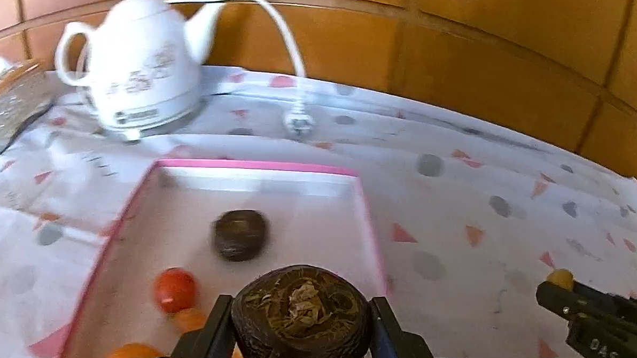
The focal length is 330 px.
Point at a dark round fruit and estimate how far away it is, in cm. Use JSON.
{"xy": [239, 231], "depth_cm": 22.7}
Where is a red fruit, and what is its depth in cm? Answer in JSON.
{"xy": [174, 286], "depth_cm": 18.7}
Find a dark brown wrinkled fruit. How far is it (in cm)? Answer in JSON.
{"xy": [302, 323], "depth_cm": 9.6}
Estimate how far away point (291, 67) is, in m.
0.459
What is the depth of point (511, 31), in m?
0.354
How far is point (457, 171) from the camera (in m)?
0.345
